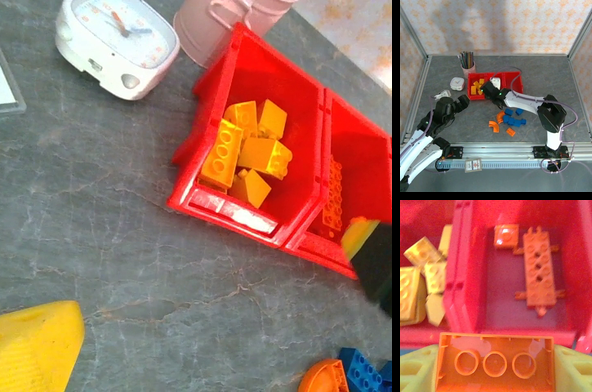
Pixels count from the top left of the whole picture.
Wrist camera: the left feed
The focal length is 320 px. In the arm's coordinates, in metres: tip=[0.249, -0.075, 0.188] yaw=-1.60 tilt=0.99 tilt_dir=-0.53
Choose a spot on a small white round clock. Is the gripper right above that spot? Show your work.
Small white round clock: pixel (119, 37)
Spot straight below the gripper: (95, 319)
Offset right in the picture: about -0.022 m (measured in the arm's xy plane; from this camera angle, the point appears right of the landing spot)
Offset up in the picture: about 0.228 m
Picture right, in the arm's axes = (cos(yaw), sin(yaw)) = (cos(-1.60), sin(-1.60)) = (-0.029, -1.000)
Picture up, in the arm's axes = (-sin(yaw), cos(yaw)) = (1.000, -0.029)
Move = offset right * picture right + offset up * picture up = -0.022 * (-0.029, -1.000) + 0.228 * (1.000, -0.029) = (0.229, 0.015) m
Target = tip + move = (0.249, -0.075) + (0.229, 0.015) = (0.478, -0.060) m
Distance to move = sqrt(0.229^2 + 0.015^2) = 0.229 m
Lined up (within 0.02 m)? 0.229 >= 0.02, so no
